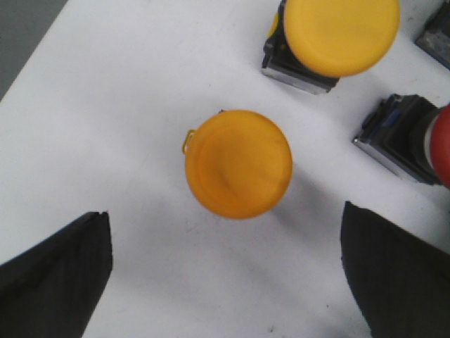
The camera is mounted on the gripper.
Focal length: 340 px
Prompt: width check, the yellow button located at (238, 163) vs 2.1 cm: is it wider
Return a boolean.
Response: True

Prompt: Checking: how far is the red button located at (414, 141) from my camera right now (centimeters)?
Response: Estimated at 14.1 cm.

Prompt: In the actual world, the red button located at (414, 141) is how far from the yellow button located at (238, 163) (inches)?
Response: roughly 3.0 in

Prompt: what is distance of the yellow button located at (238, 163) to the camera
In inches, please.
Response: Somewhere near 4.7 in.

